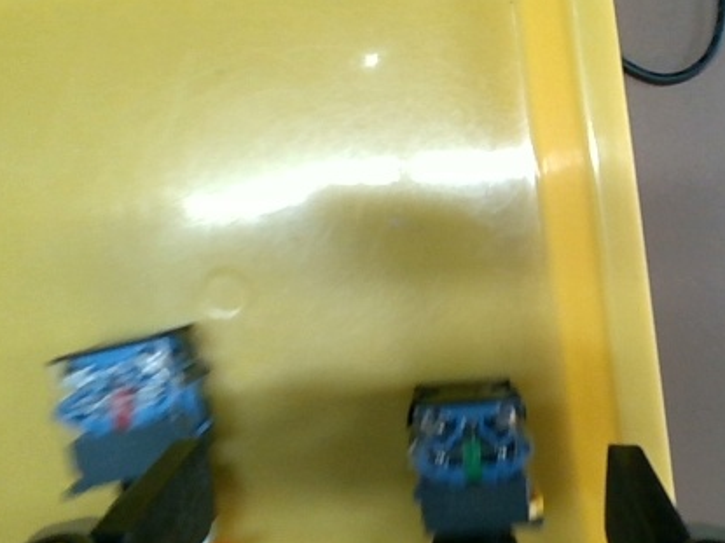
how far to the yellow tray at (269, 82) from the fingertips
(in inches) 5.1
